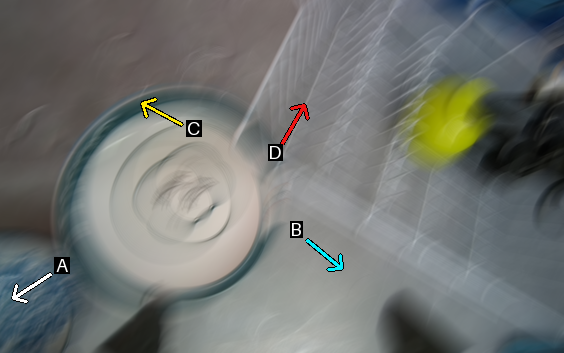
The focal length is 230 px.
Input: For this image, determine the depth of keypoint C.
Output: 22cm
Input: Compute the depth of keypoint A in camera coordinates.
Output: 20cm
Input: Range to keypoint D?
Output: 33cm
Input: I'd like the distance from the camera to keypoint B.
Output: 31cm
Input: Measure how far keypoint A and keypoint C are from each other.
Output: 20cm
